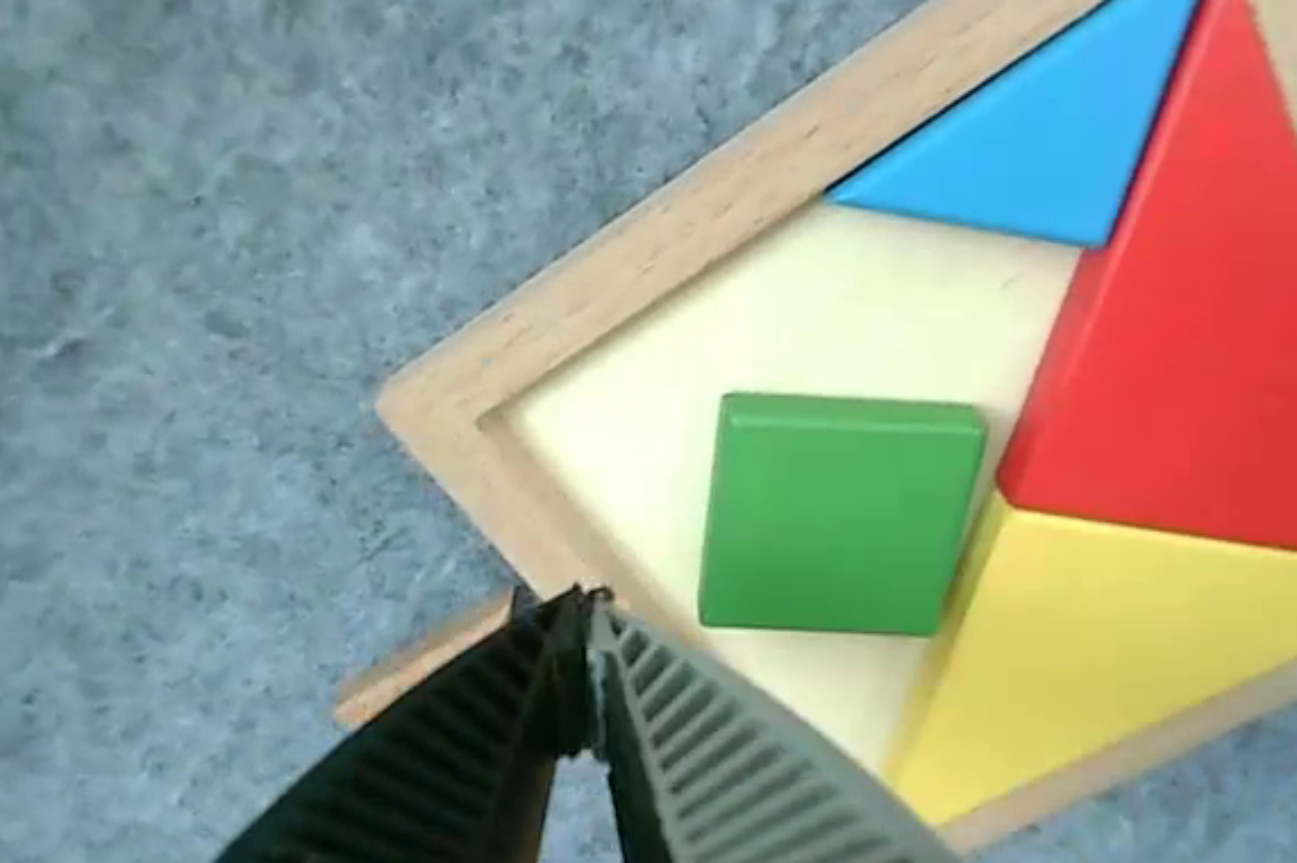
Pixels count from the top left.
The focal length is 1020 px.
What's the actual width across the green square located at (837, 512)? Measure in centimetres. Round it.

Around 4 centimetres.

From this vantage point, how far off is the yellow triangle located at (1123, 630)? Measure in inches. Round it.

Around 6 inches.

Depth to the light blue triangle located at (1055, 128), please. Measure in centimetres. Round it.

Around 12 centimetres.

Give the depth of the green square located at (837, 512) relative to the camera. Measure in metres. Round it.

Around 0.14 metres.

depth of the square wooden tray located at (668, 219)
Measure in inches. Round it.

Around 5 inches.

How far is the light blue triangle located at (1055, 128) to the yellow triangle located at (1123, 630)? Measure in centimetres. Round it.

Around 7 centimetres.

